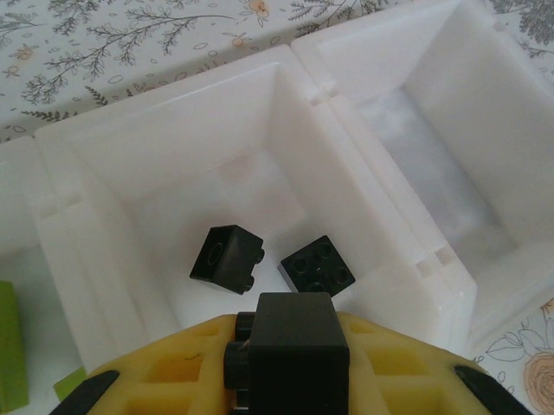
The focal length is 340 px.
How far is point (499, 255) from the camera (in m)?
0.23
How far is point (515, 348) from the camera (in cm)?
20.9
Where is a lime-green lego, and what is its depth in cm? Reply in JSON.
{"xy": [14, 393], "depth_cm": 15.8}
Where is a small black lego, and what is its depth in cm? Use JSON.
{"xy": [316, 268], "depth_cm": 19.0}
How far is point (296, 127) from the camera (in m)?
0.17
